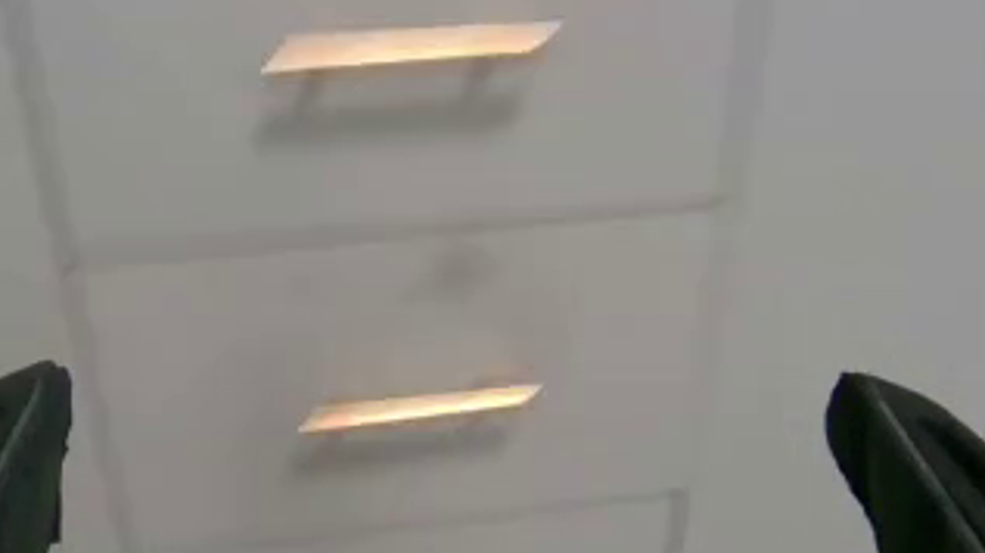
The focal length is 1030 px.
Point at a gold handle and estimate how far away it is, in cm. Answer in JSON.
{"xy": [340, 51], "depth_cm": 55.7}
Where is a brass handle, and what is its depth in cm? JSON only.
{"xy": [458, 405], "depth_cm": 67.8}
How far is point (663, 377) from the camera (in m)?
0.71
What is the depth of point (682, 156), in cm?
62.5
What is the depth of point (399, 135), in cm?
58.7
